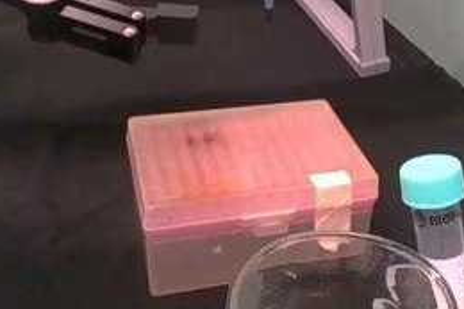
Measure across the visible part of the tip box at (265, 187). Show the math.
Actual span ≈ 12.0 cm
Edges: (135, 208), (373, 170)
Span in the image = sqrt((373 - 135)^2 + (208 - 170)^2) = 241 px
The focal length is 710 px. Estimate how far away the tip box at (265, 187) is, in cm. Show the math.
Distance = focal length * actual span / span in the image = 710 * 12.0 / 241 = 35.4 cm
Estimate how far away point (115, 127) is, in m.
0.471
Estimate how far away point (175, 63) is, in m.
0.560
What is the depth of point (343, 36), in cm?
60.1
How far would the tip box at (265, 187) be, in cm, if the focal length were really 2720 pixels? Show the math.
Distance = focal length * actual span / span in the image = 2720 * 12.0 / 241 = 135.4 cm
